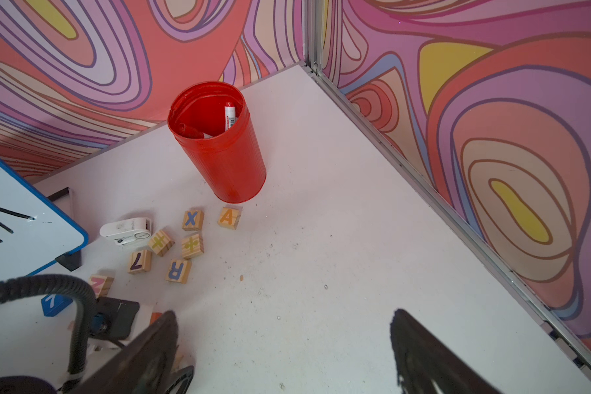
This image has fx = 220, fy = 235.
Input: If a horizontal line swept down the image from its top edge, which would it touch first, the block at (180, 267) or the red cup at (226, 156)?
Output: The red cup
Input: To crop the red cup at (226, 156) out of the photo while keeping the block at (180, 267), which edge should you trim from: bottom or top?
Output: Top
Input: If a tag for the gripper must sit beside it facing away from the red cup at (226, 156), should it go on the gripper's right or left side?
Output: Right
